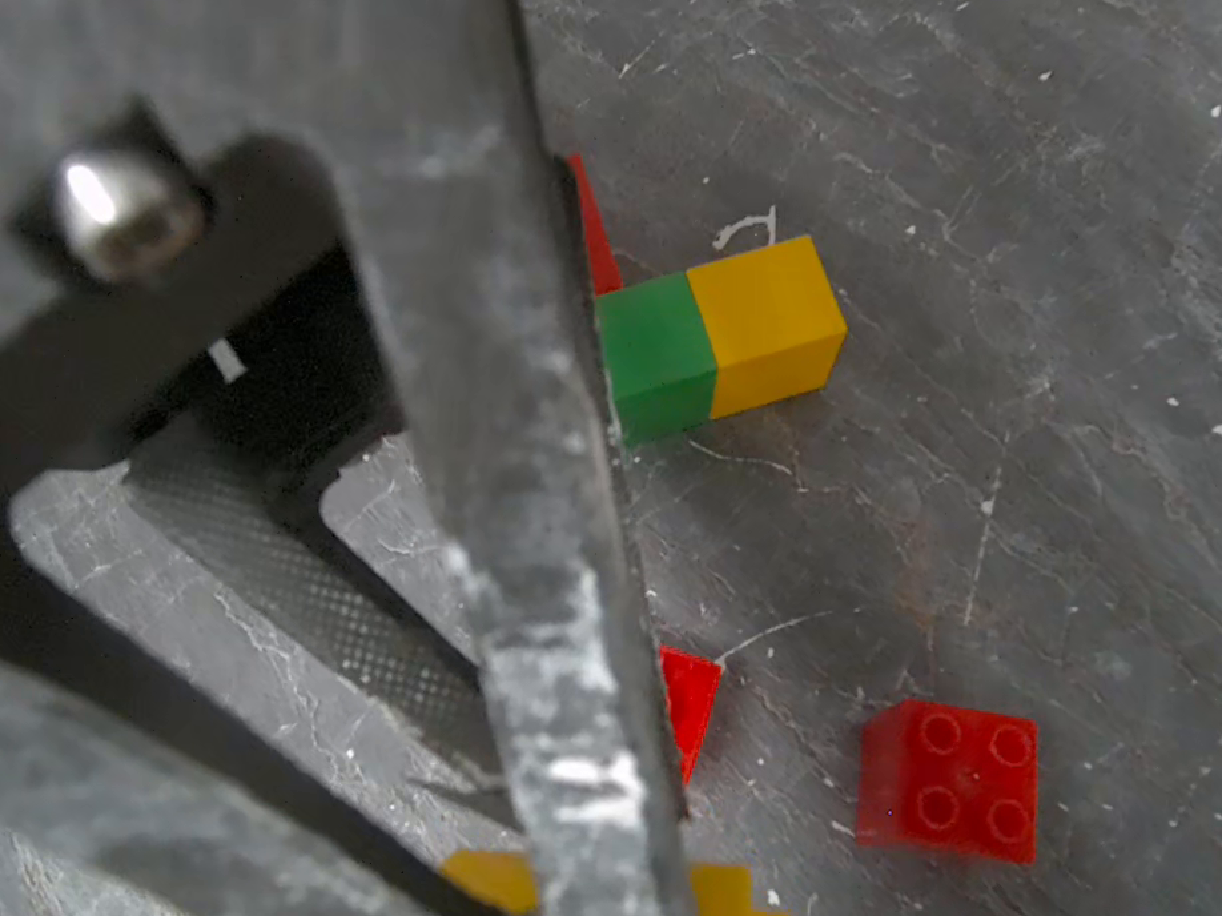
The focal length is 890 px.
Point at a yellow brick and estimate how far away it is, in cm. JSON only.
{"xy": [767, 297], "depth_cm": 25.6}
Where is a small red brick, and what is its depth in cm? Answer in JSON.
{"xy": [945, 763], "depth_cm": 21.1}
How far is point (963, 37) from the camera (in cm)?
32.1
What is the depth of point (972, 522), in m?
0.27
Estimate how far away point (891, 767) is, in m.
0.22
